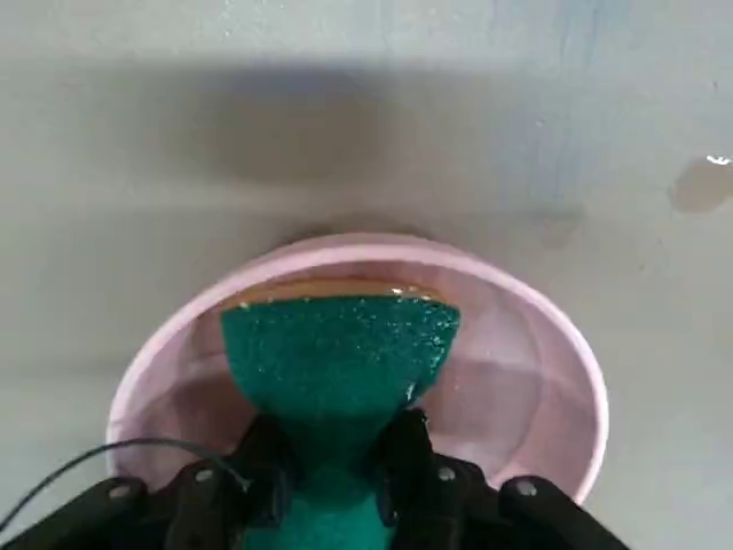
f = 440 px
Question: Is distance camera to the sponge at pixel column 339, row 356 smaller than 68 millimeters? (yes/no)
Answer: no

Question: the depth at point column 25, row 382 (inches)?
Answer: 6.5

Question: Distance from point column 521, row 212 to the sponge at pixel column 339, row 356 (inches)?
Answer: 3.1

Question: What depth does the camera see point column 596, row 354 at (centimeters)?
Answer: 17.9

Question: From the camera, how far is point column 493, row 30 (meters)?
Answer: 0.126

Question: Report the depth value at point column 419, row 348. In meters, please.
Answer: 0.125

